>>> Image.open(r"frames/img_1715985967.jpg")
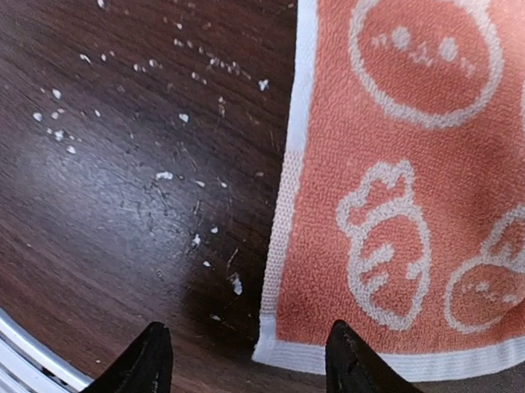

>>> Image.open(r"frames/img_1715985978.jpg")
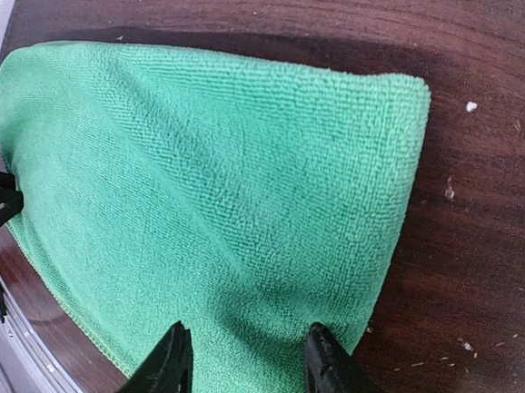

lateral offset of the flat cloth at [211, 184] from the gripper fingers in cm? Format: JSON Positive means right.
{"right_cm": -1.1}
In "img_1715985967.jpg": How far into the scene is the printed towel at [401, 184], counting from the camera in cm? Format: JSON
{"answer_cm": 9.7}
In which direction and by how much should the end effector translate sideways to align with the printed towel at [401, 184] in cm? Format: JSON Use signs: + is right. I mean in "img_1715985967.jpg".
{"right_cm": 5.4}
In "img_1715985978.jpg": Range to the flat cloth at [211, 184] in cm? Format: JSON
{"answer_cm": 9.6}
